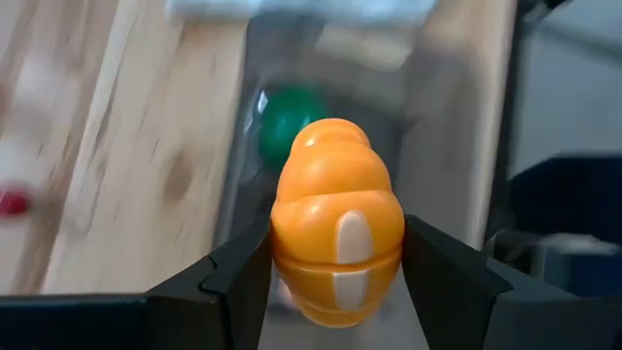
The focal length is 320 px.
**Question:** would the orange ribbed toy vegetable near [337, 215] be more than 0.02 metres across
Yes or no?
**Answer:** Yes.

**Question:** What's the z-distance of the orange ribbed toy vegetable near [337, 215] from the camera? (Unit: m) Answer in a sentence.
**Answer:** The depth of the orange ribbed toy vegetable near [337, 215] is 0.09 metres.

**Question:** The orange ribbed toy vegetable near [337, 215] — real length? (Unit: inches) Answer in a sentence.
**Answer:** A ruler laid along the orange ribbed toy vegetable near [337, 215] would read about 3 inches.

